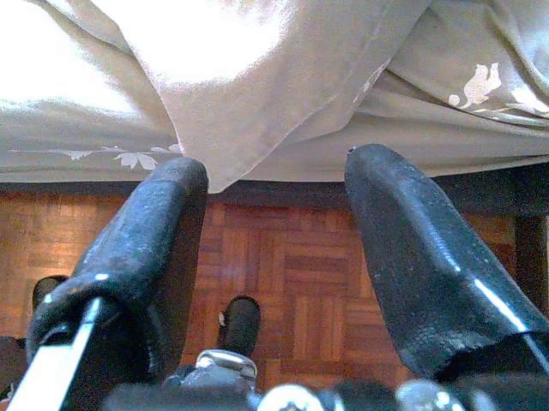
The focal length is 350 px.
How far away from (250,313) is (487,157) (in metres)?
0.499

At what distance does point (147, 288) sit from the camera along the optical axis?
5.5 cm

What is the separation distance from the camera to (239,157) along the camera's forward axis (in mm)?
234

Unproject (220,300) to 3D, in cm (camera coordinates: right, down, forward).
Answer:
(-10.9, 20.1, 68.4)

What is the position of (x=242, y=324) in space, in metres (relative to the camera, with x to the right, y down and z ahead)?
(-0.062, 0.240, 0.656)

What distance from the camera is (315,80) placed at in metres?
0.196

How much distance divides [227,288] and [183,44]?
572 millimetres

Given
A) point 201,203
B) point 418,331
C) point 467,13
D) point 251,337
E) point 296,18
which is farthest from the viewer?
point 251,337

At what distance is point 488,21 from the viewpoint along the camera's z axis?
0.254m

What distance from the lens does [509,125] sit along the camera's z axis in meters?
0.277

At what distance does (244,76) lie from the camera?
0.570 feet

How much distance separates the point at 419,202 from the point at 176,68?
15.9 cm

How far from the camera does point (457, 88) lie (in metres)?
0.266

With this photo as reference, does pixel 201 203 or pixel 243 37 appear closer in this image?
pixel 201 203

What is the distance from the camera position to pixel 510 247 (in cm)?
70.5

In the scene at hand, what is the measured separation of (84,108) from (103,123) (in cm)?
1.7

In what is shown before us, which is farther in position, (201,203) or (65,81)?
(65,81)

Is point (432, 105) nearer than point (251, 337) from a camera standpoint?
Yes

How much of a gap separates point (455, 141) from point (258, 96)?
20.4 cm

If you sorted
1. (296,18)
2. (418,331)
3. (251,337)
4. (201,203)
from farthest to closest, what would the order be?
(251,337)
(296,18)
(201,203)
(418,331)

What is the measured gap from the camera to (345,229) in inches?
27.53

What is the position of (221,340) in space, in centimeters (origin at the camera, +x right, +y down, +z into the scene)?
(-10.4, 27.5, 66.4)

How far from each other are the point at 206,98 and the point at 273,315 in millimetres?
571
